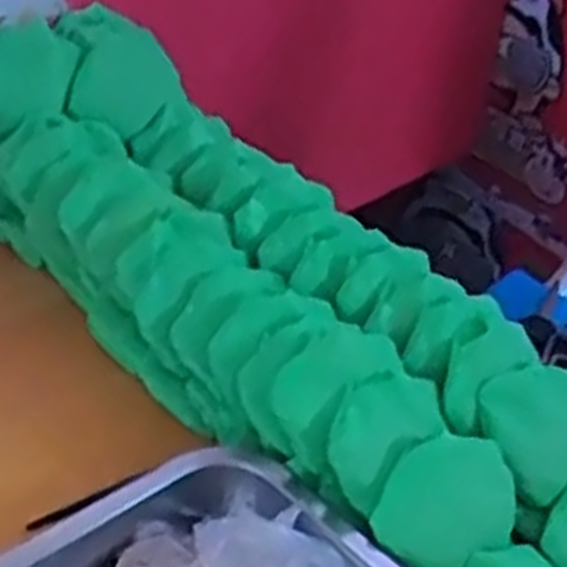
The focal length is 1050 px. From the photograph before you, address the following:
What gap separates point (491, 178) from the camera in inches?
53.68

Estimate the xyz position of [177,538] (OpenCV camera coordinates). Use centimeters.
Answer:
(-5.1, 12.3, 50.6)

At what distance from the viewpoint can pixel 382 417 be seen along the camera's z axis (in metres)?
0.504

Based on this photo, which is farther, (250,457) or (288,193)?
(288,193)

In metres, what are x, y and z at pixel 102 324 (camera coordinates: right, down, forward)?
(-0.108, 0.025, 0.631)

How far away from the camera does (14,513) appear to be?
571mm

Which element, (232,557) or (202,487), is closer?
(232,557)

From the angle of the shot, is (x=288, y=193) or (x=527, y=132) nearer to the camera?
(x=288, y=193)

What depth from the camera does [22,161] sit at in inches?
27.62

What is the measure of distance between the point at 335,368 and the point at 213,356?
7.0 cm

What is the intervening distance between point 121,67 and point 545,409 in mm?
402

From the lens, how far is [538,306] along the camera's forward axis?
86.4 cm

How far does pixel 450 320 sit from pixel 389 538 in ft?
0.413

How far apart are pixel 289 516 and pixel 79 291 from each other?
0.239m

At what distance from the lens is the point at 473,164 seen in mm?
1409

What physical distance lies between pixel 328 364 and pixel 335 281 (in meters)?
0.080

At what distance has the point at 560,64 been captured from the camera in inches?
49.47

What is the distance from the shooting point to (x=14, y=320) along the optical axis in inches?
25.36

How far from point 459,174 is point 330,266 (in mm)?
885

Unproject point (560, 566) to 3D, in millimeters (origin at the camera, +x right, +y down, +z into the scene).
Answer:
(137, 140, 513)

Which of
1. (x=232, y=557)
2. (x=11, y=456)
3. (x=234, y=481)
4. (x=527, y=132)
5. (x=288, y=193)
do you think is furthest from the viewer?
(x=527, y=132)

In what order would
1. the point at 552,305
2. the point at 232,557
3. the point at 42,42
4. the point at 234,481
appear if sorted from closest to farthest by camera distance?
the point at 232,557 < the point at 234,481 < the point at 42,42 < the point at 552,305

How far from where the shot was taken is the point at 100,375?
599 mm
